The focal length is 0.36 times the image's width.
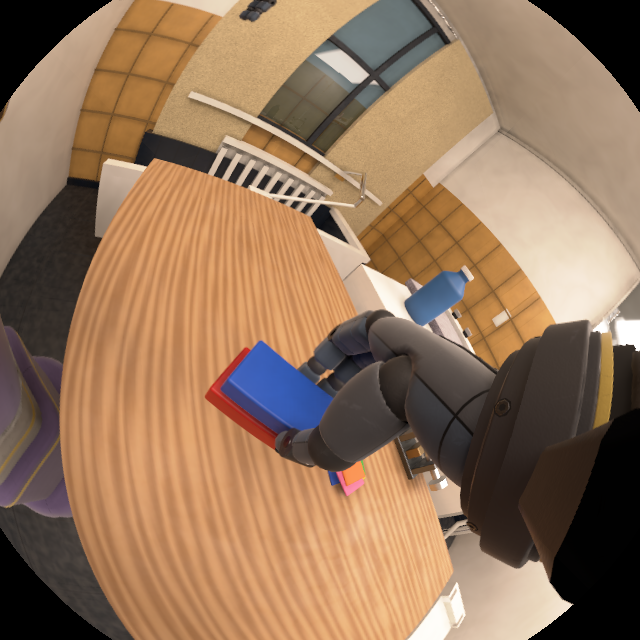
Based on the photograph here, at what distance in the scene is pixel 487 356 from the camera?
160.3 cm

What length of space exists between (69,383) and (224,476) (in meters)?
0.184

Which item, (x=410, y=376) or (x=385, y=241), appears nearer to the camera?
(x=410, y=376)

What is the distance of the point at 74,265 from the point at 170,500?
1.378m

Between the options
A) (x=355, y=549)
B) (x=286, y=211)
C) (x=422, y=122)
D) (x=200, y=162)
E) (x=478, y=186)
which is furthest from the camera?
(x=478, y=186)

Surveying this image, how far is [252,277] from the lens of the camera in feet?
1.237

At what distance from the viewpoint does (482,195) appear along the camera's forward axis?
1658mm

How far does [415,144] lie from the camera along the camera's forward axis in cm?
150.0

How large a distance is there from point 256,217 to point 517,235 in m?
2.196

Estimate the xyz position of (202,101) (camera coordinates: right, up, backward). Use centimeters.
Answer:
(-70.9, 131.9, -80.2)

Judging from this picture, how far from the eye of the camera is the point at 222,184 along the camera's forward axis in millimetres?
492

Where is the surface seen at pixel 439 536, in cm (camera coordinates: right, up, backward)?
(24.8, -44.9, -27.7)

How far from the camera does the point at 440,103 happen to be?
1.123 meters

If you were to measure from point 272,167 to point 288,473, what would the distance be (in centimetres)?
182.6

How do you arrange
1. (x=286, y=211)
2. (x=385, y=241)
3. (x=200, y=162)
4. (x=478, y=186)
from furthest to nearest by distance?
(x=385, y=241) → (x=478, y=186) → (x=200, y=162) → (x=286, y=211)

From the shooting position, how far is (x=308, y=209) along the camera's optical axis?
6.133 feet

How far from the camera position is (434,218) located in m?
2.059

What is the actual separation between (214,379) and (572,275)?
238.0 cm

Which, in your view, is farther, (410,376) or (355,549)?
(355,549)

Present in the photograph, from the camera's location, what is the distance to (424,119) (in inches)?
50.12

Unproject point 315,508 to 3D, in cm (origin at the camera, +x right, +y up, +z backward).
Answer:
(-0.5, -22.8, -21.2)

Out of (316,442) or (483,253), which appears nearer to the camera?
(316,442)

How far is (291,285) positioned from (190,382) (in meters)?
0.271
